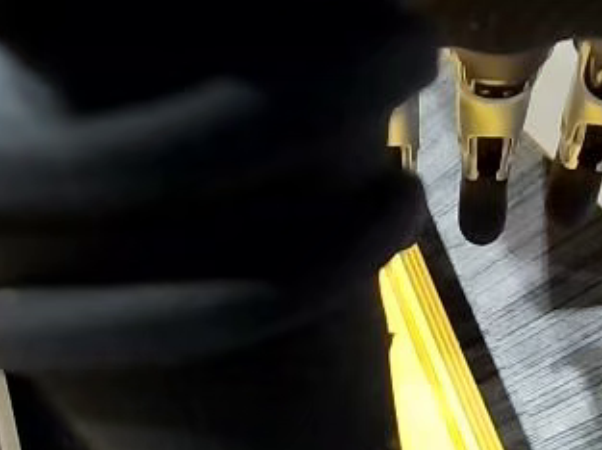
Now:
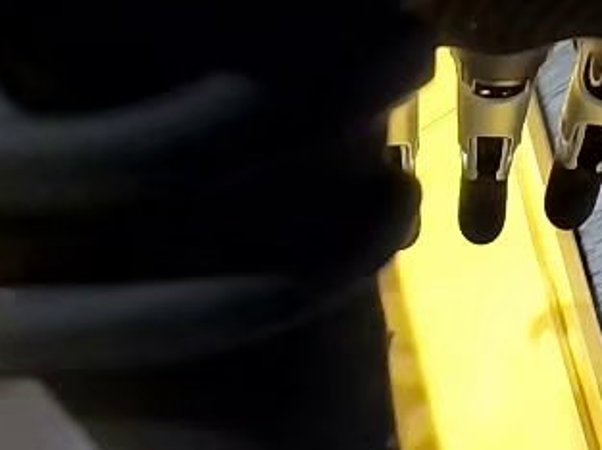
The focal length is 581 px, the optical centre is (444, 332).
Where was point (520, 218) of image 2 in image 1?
[407, 345]
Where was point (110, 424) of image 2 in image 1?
on the gripper
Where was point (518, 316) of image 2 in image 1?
[416, 436]
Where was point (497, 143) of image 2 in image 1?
on the gripper
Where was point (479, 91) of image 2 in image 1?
on the gripper
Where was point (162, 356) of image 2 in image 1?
on the gripper
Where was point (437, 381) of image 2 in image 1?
out of view
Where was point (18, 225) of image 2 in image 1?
on the gripper
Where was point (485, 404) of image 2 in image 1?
out of view
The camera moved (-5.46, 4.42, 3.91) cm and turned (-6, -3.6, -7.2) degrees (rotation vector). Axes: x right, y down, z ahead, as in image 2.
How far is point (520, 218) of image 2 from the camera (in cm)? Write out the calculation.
Same point in image 1: (407, 345)
Lens distortion: small
Corrected for the turn = (407, 345) rotated by (6, 3.6, 7.2) degrees = (446, 282)
Parallax in x = 446 - 520 = -74 px
Pixels from centre = 446 - 444 = 2 px
Depth = (focal length · move right - pixels from centre · move ahead) / parallax = (581 · (-5.46) - 2 · 3.91) / (-74) = (-3172.26 - 7.82) / (-74) = -3180.08 / (-74) = 43.0 cm
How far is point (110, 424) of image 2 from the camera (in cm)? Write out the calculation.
Same point in image 1: it moves with the camera, so can't triangulate
Estimated depth ≈ 5.8 cm
